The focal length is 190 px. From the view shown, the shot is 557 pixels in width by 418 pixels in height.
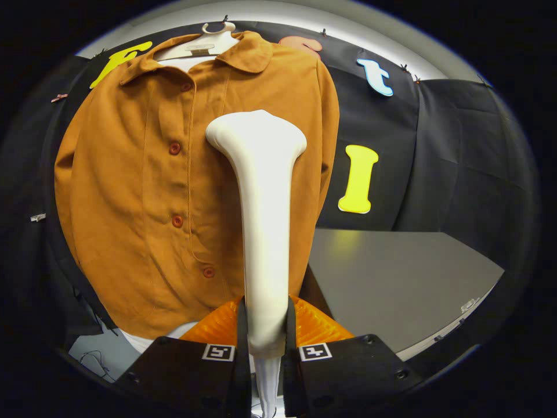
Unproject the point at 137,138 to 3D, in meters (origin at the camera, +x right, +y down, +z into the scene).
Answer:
(-0.167, -0.101, 0.167)

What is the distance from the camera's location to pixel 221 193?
0.654 feet

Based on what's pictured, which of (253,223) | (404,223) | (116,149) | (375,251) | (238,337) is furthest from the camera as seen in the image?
(404,223)

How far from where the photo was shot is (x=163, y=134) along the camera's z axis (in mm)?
172

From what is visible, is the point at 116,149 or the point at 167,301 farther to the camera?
the point at 167,301

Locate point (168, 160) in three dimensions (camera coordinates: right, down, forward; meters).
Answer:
(-0.121, -0.064, 0.180)

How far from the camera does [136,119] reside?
0.526ft

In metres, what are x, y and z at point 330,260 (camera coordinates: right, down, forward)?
(0.074, 0.083, 0.253)

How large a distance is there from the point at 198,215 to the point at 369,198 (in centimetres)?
72.4

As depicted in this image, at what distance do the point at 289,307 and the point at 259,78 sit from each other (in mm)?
273

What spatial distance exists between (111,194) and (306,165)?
245 millimetres

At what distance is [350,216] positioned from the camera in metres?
0.748

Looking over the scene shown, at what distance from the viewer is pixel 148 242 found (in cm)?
19.4

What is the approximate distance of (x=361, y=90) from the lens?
1.933 ft

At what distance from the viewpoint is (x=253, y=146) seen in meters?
0.136

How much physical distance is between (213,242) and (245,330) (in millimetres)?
139

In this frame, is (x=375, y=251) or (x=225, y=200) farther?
(x=375, y=251)

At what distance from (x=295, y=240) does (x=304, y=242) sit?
0.041 ft

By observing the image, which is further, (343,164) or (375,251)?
(343,164)

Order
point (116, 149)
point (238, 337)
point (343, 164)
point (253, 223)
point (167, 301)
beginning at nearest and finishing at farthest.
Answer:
point (238, 337), point (253, 223), point (116, 149), point (167, 301), point (343, 164)

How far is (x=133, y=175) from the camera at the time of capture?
0.573 ft

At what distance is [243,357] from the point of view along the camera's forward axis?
5.8 centimetres

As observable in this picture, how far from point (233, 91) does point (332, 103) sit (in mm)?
127
